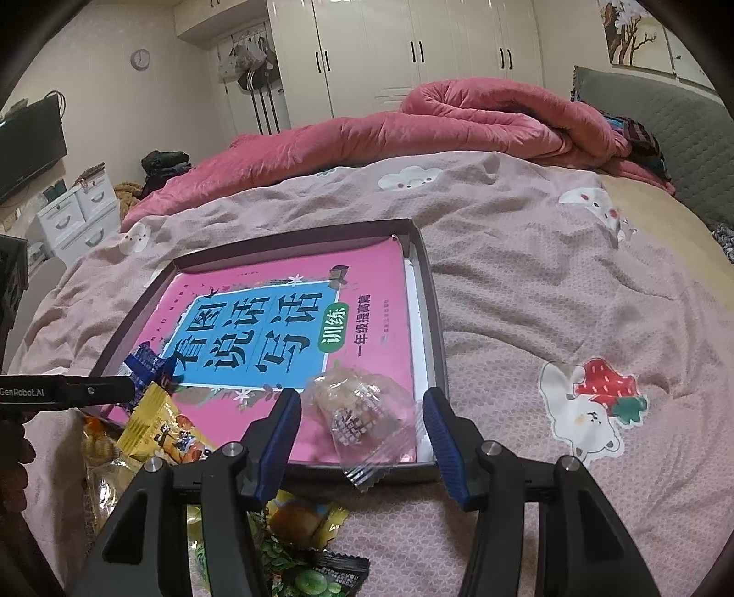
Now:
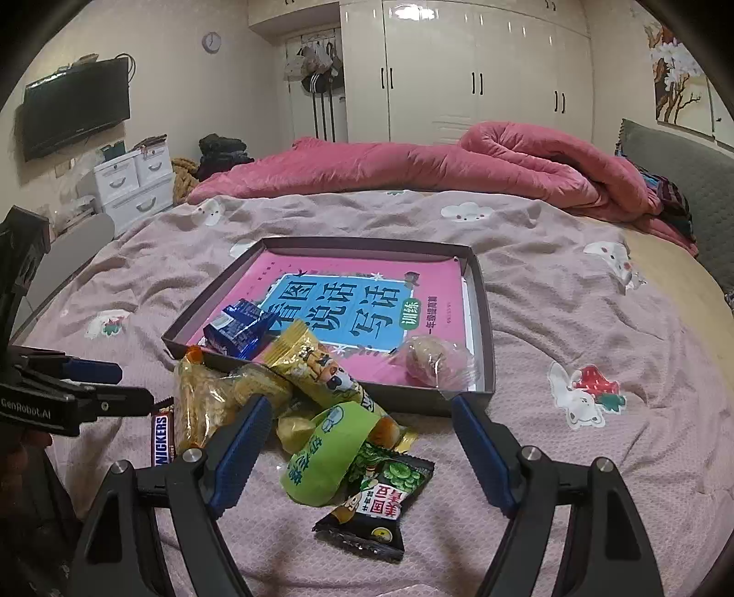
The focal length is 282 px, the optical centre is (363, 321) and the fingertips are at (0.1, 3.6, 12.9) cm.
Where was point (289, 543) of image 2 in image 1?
out of view
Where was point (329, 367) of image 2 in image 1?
[190, 452]
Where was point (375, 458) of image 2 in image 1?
[281, 562]
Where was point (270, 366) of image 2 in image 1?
[129, 454]
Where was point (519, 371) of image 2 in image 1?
[496, 392]
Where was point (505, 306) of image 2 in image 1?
[467, 293]
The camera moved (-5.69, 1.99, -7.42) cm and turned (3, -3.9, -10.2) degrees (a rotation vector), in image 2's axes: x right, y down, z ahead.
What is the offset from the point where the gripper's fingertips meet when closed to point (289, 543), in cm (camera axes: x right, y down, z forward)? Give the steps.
Match in image 1: out of view, so can't triangulate
Depth ≈ 12.4 cm
Right of the camera ≈ -4.4 cm
Down from the camera ≈ 13.1 cm
From the fingertips = (right, down, depth) − fingertips = (-4.4, 13.1, 12.4) − (0.1, 3.6, 12.9) = (-4.5, 9.5, -0.5) cm
Between the fingers? no
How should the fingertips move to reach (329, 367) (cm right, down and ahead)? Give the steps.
Match in image 1: (190, 452)
Lens distortion: too large to triangulate
Depth ≈ 17.4 cm
Right of the camera = (x − centre x) × depth / focal length = (329 − 363) × 17.4 / 282 = -2.1 cm
Down from the camera = (y − centre y) × depth / focal length = (367 − 321) × 17.4 / 282 = 2.8 cm
From the fingertips = (right, down, depth) − fingertips = (-2.1, 2.8, 17.4) − (0.1, 3.6, 12.9) = (-2.2, -0.8, 4.5) cm
Between the fingers? no
